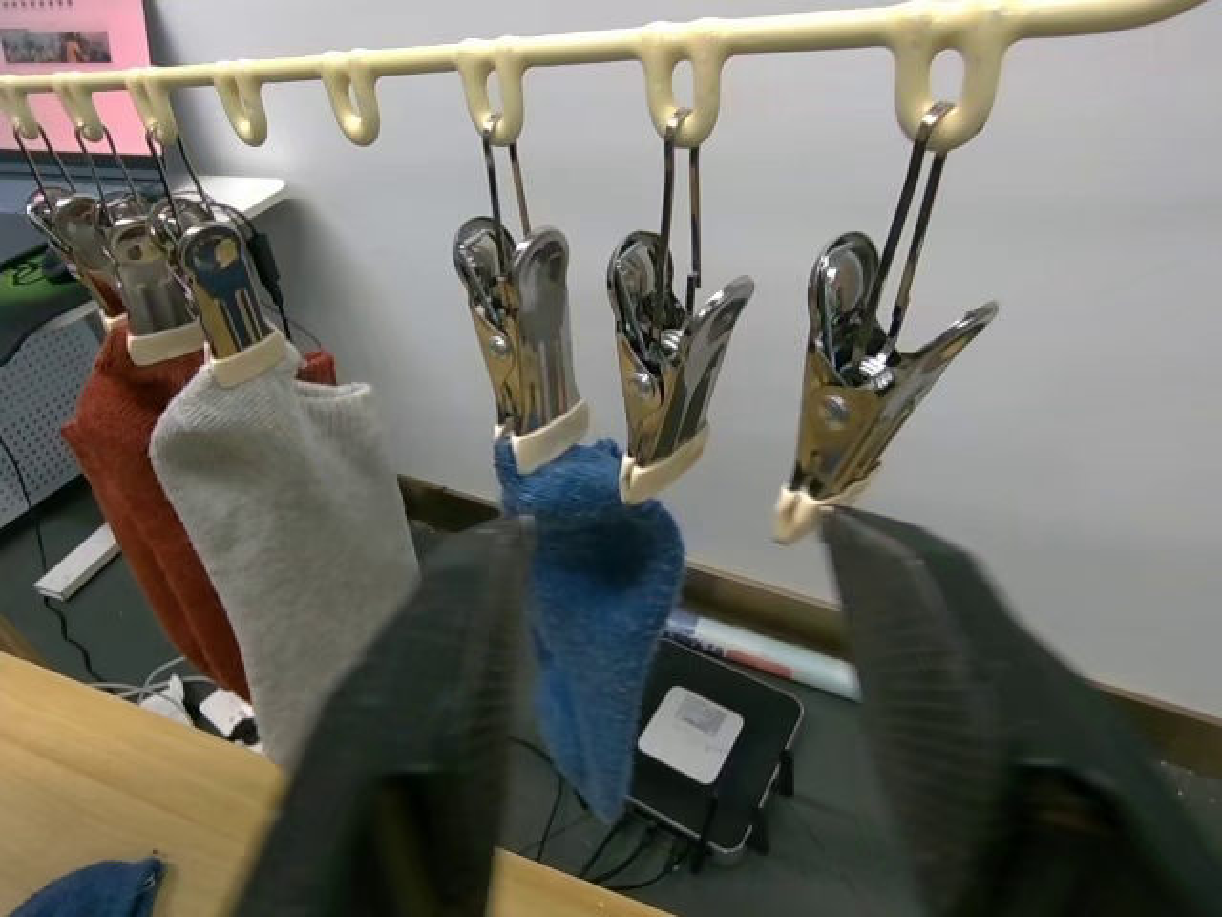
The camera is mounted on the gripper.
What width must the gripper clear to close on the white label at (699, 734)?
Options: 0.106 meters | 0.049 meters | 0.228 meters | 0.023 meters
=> 0.106 meters
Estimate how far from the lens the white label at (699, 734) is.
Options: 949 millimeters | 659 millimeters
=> 949 millimeters
